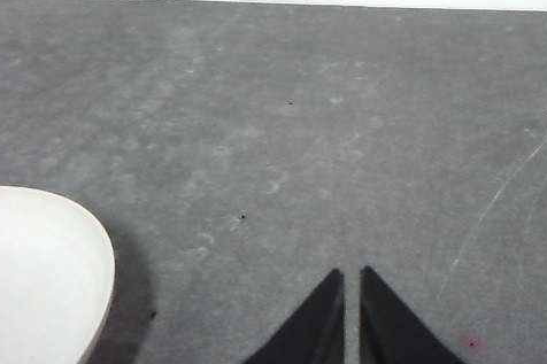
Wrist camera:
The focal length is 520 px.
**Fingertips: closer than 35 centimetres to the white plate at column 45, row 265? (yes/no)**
Yes.

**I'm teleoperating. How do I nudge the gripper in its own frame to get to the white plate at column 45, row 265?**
16.3 centimetres to the left; 8.0 centimetres down; 13.5 centimetres forward.

